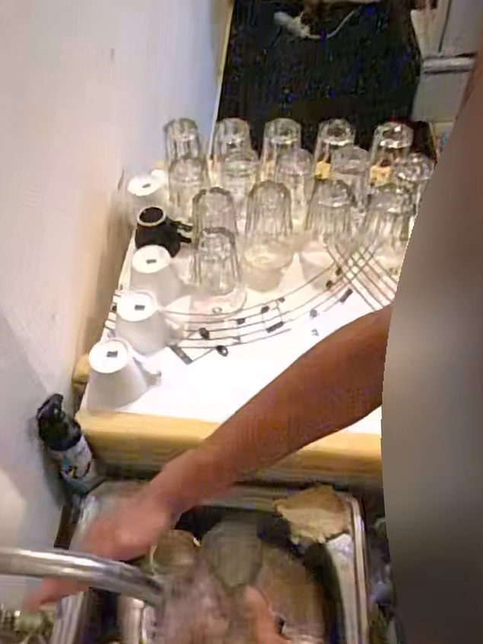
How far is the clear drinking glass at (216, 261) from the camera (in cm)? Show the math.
Opposite edges: (216, 226), (216, 296)
Real size ≈ 10.6 cm
Size in the image = 296 - 226 = 70 px
Focal length ≈ 570 px
Distance = focal length * real size / size in the image = 570 * 10.6 / 70 = 86.3 cm
